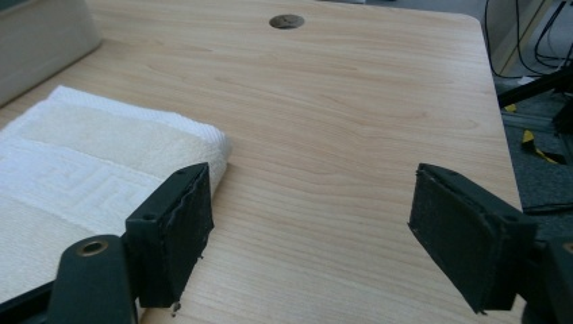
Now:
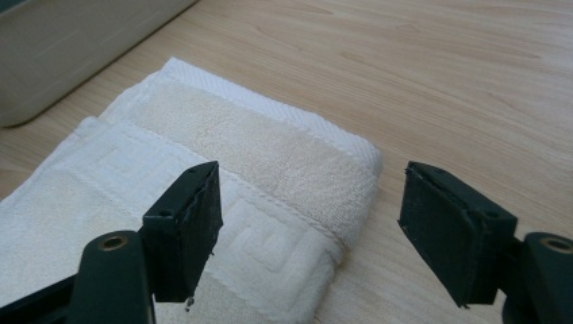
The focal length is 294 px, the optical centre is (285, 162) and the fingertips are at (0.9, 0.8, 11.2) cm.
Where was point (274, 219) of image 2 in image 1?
[136, 184]
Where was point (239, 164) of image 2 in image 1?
[113, 152]
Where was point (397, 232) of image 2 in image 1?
[248, 193]
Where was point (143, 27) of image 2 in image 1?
[41, 71]
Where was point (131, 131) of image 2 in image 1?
[19, 143]
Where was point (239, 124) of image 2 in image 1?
[114, 126]
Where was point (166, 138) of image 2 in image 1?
[52, 144]
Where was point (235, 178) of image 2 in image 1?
[110, 163]
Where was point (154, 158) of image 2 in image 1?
[40, 159]
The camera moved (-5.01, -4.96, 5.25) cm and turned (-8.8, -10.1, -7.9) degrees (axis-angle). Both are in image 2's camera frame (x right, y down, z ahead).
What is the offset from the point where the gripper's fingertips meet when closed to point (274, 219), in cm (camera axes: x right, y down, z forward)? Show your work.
Match in image 1: (136, 184)
Lens distortion: small
With the camera's turn undone = (136, 184) rotated by (8.8, 10.1, 7.9) degrees = (197, 123)
Disparity in y = 123 - 219 = -96 px
Pixels from centre = 123 - 162 = -39 px
Depth = (focal length × move down - pixels from centre × move ahead) / disparity = (294 × (-4.96) - (-39) × 5.25) / (-96) = (-1458.24 - (-204.75)) / (-96) = -1253.49 / (-96) = 13.1 cm
Right of the camera = (x - centre x) × depth / focal length = (274 - 285) × 13.1 / 294 = -0.5 cm
Down from the camera = (y - centre y) × depth / focal length = (219 - 162) × 13.1 / 294 = 2.5 cm
Offset = (right, down, depth) - fingertips = (-0.5, 2.5, 13.1) - (0.9, 0.8, 11.2) = (-1.4, 1.7, 1.9) cm
Between the fingers? no
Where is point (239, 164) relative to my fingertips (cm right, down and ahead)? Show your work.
Match in image 1: (113, 152)
Lens distortion: small
With the camera's turn undone = (113, 152) rotated by (8.8, 10.1, 7.9) degrees = (179, 90)
Disparity in y = 90 - 164 = -74 px
Pixels from centre = 90 - 162 = -72 px
Depth = (focal length × move down - pixels from centre × move ahead) / disparity = (294 × (-4.96) - (-72) × 5.25) / (-74) = (-1458.24 - (-378)) / (-74) = -1080.24 / (-74) = 14.6 cm
Right of the camera = (x - centre x) × depth / focal length = (239 - 285) × 14.6 / 294 = -2.3 cm
Down from the camera = (y - centre y) × depth / focal length = (164 - 162) × 14.6 / 294 = 0.1 cm
Offset = (right, down, depth) - fingertips = (-2.3, 0.1, 14.6) - (0.9, 0.8, 11.2) = (-3.2, -0.7, 3.4) cm
Between the fingers? no
